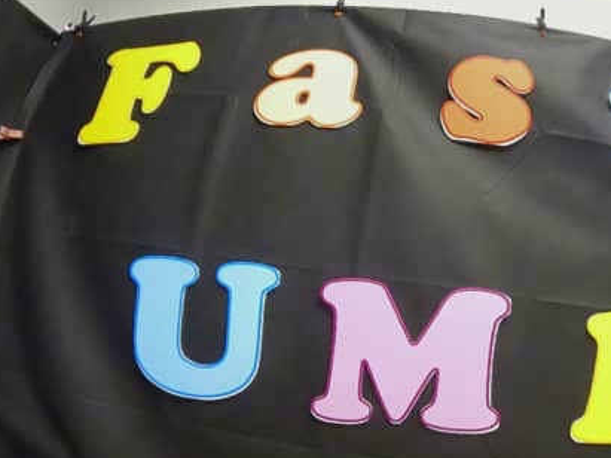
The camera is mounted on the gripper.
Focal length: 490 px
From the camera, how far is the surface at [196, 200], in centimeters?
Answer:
The distance from the camera to the surface at [196, 200] is 105.7 centimetres.
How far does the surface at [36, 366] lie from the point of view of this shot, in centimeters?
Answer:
Looking through the camera, the surface at [36, 366] is about 96.4 centimetres away.
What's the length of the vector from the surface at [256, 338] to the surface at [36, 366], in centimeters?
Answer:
Straight-line distance, the surface at [256, 338] to the surface at [36, 366]: 55.9 centimetres.
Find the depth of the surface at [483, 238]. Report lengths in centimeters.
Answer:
Measured from the camera, the surface at [483, 238] is 93.3 centimetres away.
